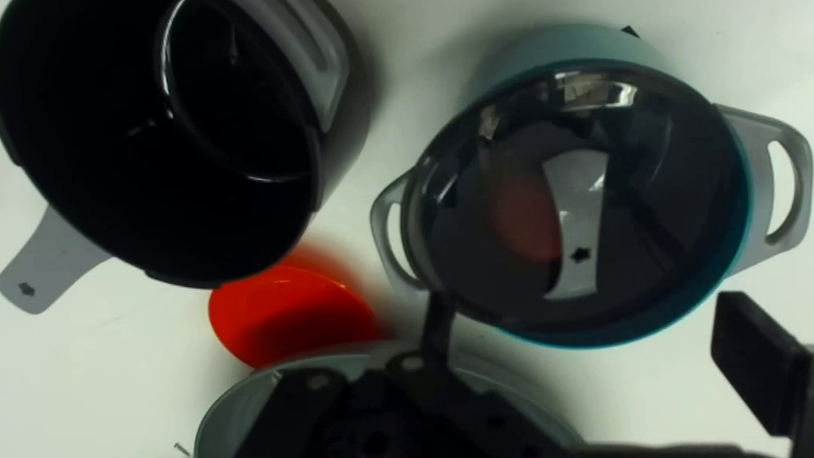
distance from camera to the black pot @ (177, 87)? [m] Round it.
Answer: Close to 0.26m.
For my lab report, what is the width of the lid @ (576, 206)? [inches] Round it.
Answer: Around 5in across.
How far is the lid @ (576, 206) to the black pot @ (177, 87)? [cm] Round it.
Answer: Roughly 20cm in a straight line.
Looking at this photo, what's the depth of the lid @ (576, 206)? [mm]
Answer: It's roughly 185mm from the lens.
